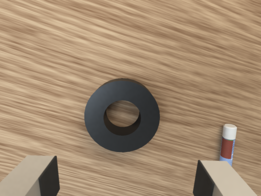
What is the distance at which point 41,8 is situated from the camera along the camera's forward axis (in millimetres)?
135

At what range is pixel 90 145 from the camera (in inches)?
6.51

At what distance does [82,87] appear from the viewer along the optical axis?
152 millimetres

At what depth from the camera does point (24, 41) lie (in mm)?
141

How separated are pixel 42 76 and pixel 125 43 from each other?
0.267 feet

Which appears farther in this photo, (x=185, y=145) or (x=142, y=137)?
(x=185, y=145)

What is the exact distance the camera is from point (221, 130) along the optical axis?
0.164m

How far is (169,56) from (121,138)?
0.085 m

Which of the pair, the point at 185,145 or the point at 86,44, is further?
the point at 185,145

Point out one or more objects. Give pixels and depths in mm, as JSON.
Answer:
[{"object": "marker", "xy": [228, 143], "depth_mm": 156}]

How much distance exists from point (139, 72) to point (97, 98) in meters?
0.045

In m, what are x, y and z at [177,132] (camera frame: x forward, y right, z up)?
(0.164, 0.047, -0.034)

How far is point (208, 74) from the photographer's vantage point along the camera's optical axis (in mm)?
151

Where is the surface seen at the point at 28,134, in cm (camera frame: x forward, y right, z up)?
(16.1, -10.1, -3.6)

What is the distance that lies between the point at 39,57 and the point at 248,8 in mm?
185

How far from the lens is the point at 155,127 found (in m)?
0.142

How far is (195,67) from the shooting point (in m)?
0.149
